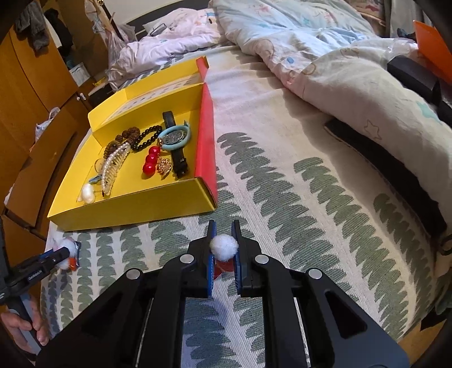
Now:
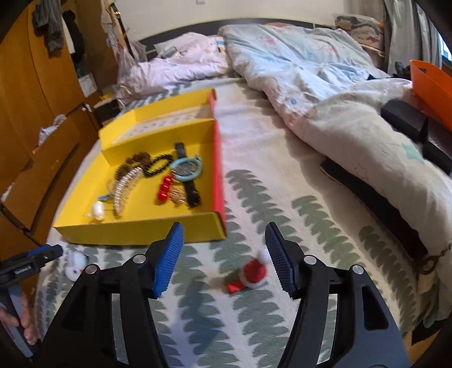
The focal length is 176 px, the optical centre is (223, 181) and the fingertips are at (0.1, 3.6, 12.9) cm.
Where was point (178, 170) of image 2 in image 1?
[166, 140]
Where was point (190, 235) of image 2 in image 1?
[176, 208]
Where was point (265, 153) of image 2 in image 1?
[262, 114]
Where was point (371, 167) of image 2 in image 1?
[384, 124]
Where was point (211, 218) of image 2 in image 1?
[195, 185]
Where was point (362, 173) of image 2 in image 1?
[374, 132]
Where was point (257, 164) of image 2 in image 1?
[253, 126]
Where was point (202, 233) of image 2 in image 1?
[188, 205]
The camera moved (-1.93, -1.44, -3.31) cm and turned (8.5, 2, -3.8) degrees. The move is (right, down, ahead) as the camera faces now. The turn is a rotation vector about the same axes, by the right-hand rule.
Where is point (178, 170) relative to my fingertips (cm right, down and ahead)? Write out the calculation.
Same point in image 1: (166, 140)
Lens distortion: too large to triangulate
Depth: about 30.8 cm
Right of the camera = (x - centre x) * depth / focal length = (178 - 223) * 30.8 / 176 = -7.9 cm
Down from the camera = (y - centre y) * depth / focal length = (170 - 181) * 30.8 / 176 = -1.9 cm
From the fingertips = (right, down, depth) - fingertips = (-7.9, -1.9, 30.8) - (0.1, 3.6, 12.9) = (-8.0, -5.5, 17.9) cm
Between the fingers? no
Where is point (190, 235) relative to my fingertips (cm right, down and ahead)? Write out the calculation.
Same point in image 1: (176, 208)
Lens distortion: small
With the camera's turn undone = (176, 208) rotated by (-8.5, -2, 3.8) degrees = (165, 232)
Shift in x = 165 - 190 = -25 px
Pixels from centre = 165 - 223 = -58 px
Depth = (focal length * move right - pixels from centre * move ahead) / shift = (176 * (-1.93) - (-58) * (-3.31)) / (-25) = (-339.68 - 191.98) / (-25) = -531.66 / (-25) = 21.3 cm
Right of the camera: about -4.2 cm
Down from the camera: about 6.8 cm
From the fingertips = (right, down, depth) - fingertips = (-4.2, 6.8, 21.3) - (0.1, 3.6, 12.9) = (-4.3, 3.2, 8.4) cm
Between the fingers? no
